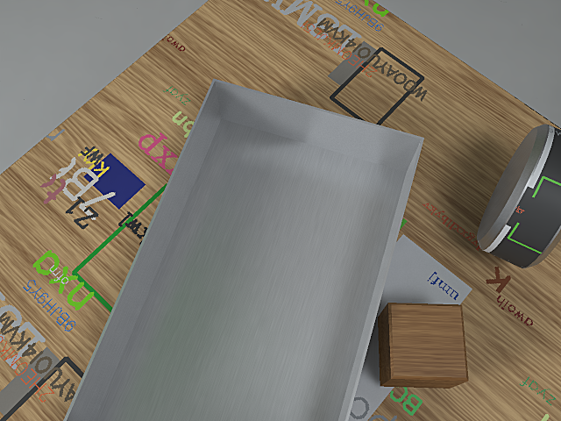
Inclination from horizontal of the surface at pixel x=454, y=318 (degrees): 0
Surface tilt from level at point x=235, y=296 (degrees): 0
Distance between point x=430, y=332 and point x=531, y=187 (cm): 9.8
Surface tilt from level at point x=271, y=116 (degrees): 90
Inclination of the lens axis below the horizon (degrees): 68
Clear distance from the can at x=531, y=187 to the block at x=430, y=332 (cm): 4.0
